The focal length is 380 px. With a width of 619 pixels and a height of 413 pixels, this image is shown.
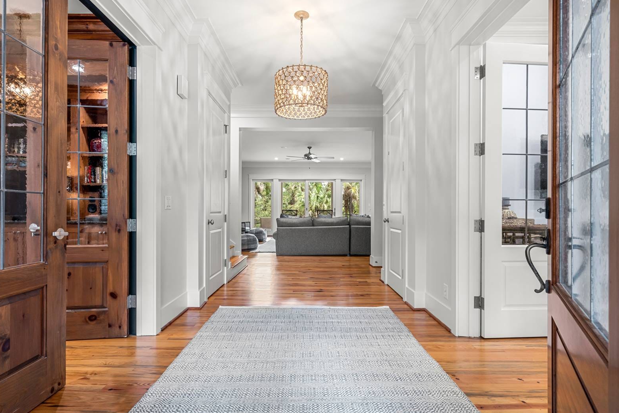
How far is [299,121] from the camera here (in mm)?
6412

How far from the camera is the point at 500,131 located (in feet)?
8.94

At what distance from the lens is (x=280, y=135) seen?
358 inches

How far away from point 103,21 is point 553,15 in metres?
2.51

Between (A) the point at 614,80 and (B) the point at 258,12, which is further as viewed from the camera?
(B) the point at 258,12

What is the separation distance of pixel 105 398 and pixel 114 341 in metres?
0.89

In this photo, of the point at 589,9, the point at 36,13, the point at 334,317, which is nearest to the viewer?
the point at 589,9

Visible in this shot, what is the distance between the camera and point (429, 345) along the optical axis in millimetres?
2609

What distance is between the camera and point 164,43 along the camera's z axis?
2.98 metres

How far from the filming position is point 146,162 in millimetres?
2764

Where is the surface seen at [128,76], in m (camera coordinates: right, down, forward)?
(-1.30, -0.93, 2.75)

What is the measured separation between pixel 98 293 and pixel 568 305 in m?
2.77

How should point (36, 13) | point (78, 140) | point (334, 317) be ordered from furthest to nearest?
1. point (334, 317)
2. point (78, 140)
3. point (36, 13)

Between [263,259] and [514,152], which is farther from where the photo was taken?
[263,259]

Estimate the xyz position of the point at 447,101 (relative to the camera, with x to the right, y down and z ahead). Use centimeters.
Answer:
(109, -83, 304)

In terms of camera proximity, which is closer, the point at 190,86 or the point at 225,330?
the point at 225,330

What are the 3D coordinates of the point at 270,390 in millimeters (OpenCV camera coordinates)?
(-194, 918, 1913)

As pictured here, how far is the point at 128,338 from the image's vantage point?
2730mm

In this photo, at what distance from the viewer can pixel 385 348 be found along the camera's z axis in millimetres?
2523

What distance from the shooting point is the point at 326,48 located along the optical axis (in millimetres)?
4142

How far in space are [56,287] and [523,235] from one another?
9.61ft

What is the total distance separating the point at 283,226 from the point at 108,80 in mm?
5238

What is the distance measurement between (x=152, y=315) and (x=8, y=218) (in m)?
1.37
